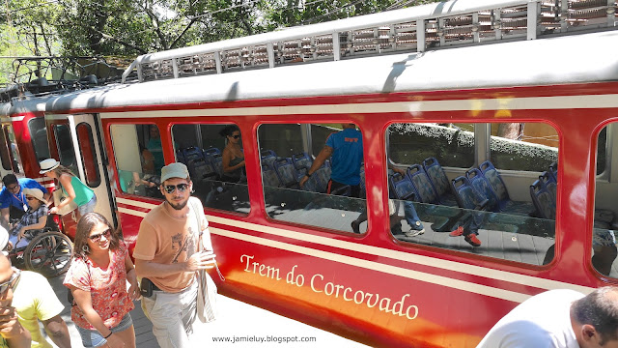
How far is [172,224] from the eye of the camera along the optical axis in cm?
319

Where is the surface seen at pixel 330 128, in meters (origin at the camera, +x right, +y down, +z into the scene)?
(0.26, -0.55, 5.50)

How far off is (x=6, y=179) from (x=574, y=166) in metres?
6.67

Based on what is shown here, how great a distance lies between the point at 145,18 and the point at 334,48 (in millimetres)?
15382

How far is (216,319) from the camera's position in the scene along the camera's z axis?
3535mm

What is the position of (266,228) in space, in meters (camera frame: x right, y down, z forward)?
(-0.38, 0.50, 4.19)

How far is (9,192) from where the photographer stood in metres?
6.23

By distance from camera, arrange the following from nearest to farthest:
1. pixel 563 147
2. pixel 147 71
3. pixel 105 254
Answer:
pixel 563 147 → pixel 105 254 → pixel 147 71

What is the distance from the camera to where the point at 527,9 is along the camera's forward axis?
3.01 metres

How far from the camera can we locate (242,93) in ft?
13.2

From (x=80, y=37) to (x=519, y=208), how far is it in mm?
16623

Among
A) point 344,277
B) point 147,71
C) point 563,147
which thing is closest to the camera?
point 563,147

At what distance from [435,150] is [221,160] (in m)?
6.05

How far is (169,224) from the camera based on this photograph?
3.17 m

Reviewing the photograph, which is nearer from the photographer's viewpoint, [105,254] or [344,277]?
[105,254]

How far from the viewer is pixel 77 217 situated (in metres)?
6.38

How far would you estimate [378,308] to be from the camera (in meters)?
3.55

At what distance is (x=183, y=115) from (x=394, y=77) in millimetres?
2349

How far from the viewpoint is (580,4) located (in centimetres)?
292

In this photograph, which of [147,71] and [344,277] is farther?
[147,71]

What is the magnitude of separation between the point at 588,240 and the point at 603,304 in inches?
42.7

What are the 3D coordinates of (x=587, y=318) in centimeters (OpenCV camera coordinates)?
(104, 54, 172)

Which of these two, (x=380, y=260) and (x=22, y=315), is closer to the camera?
(x=22, y=315)
